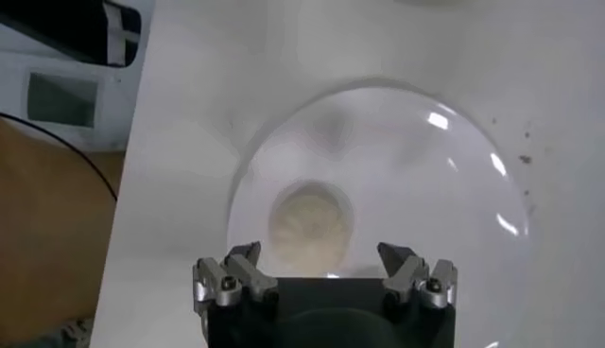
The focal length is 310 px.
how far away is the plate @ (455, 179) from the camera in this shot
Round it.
14 inches.
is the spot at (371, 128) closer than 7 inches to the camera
No.
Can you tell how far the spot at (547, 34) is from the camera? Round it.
15 inches.
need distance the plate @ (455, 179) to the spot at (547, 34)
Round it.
9 inches.
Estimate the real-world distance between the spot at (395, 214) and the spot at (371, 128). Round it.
4 inches.
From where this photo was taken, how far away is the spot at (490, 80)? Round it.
14 inches.
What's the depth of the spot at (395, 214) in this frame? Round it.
13 inches.
